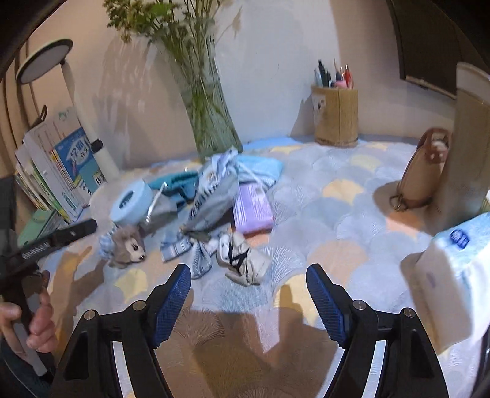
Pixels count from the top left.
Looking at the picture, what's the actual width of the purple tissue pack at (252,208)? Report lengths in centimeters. 4.1cm
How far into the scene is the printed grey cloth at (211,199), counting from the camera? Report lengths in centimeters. 17.8cm
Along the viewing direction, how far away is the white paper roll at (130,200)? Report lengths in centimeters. 19.8cm
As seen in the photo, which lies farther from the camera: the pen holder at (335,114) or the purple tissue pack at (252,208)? The pen holder
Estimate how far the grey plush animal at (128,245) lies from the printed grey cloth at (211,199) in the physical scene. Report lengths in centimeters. 11.7cm
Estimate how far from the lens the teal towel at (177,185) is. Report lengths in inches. 9.9in
